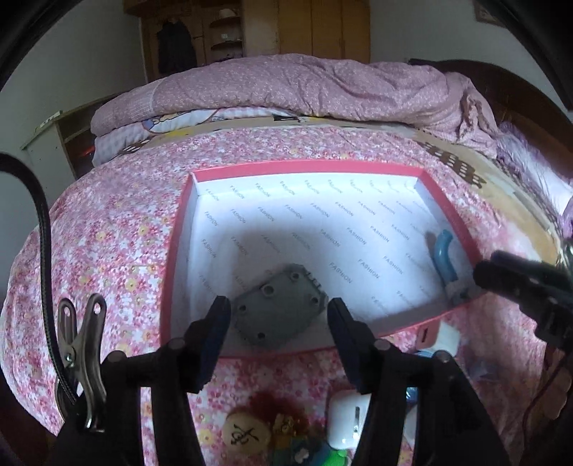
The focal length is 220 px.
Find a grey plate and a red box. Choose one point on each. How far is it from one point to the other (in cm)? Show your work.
Grey plate: pixel (281, 304), depth ≈ 15.2 cm
Red box: pixel (172, 251), depth ≈ 15.0 cm
Offset across the image ≈ 9.0 cm
Depth offset = 15.2 - 15.0 = 0.2 cm
Total distance = sqrt(offset across the image^2 + depth offset^2) = sqrt(9.0^2 + 0.2^2) = 9.0 cm
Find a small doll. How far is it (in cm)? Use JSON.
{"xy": [289, 428], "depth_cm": 9.9}
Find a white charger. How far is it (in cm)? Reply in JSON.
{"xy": [345, 417], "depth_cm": 9.6}
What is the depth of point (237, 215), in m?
0.207
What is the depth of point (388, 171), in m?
0.228
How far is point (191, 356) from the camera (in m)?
0.068
